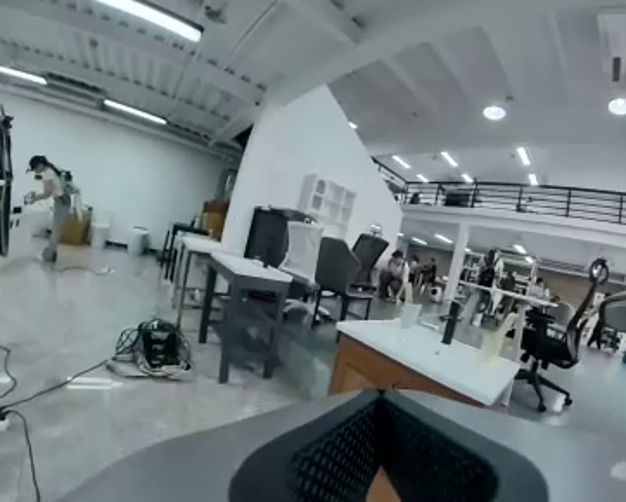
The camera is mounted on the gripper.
> What's the front-to-back distance from the spot at [194, 89] to the spot at [346, 132], relative to the camera?
3.2 feet
> What's the depth to the spot at [153, 345]?
5.6 feet
> What is the true 3D distance from the spot at [194, 89] to the spot at [153, 345]?
11.7 feet
